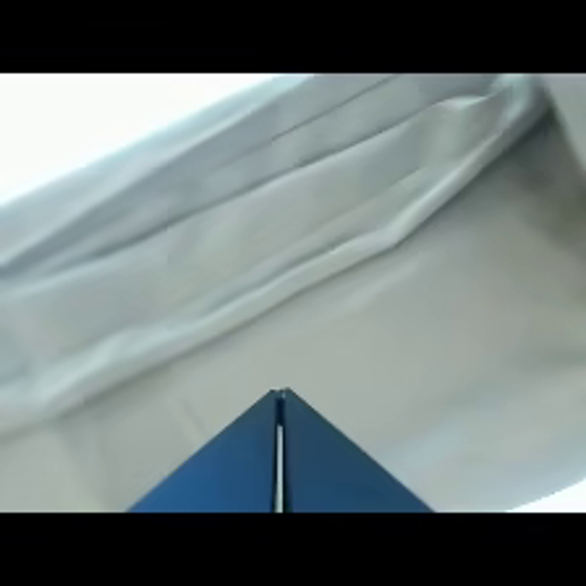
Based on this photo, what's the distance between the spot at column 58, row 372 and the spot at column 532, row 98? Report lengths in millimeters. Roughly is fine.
297 mm

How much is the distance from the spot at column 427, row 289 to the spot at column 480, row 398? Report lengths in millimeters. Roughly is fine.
64 mm

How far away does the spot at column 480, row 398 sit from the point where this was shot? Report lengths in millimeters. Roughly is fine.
333 mm

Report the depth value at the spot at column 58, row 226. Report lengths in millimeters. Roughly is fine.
353 mm

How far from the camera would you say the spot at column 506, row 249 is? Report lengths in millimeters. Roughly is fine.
335 mm

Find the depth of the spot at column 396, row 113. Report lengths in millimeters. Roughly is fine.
341 mm

